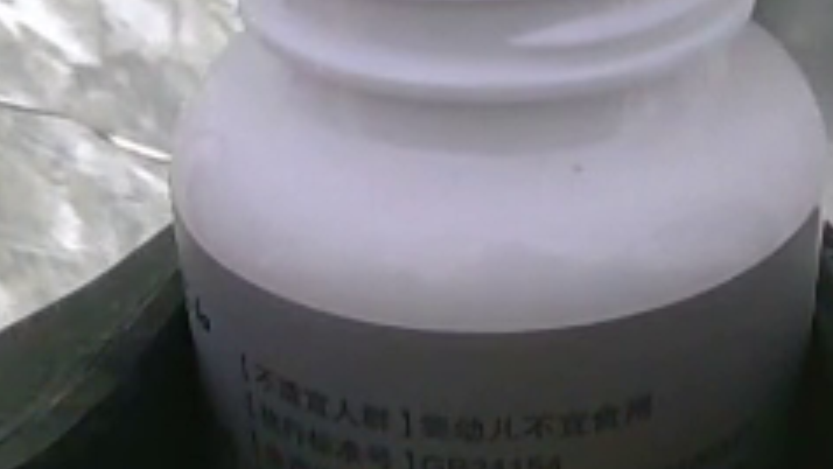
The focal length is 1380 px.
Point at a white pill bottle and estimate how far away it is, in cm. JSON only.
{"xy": [502, 159], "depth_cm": 8.7}
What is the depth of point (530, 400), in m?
0.09
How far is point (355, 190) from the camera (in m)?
0.09
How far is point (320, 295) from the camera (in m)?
0.09
